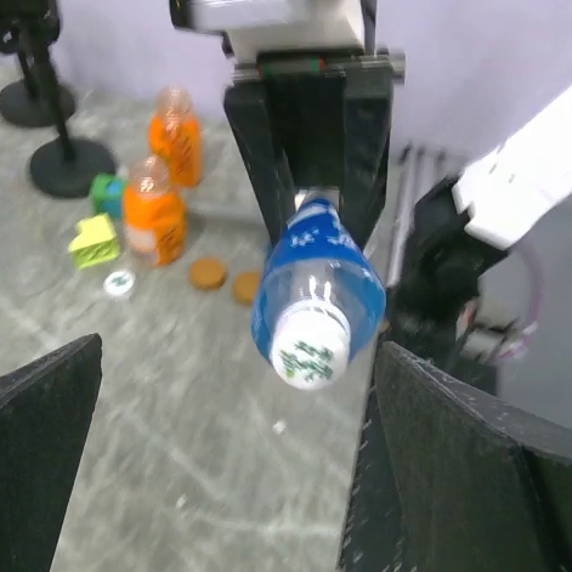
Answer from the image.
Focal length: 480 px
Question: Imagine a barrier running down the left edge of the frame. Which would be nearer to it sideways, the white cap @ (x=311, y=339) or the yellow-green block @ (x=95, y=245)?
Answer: the yellow-green block

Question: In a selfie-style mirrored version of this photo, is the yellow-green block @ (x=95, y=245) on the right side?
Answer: yes

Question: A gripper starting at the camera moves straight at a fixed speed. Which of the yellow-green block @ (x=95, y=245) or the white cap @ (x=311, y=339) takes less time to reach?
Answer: the white cap

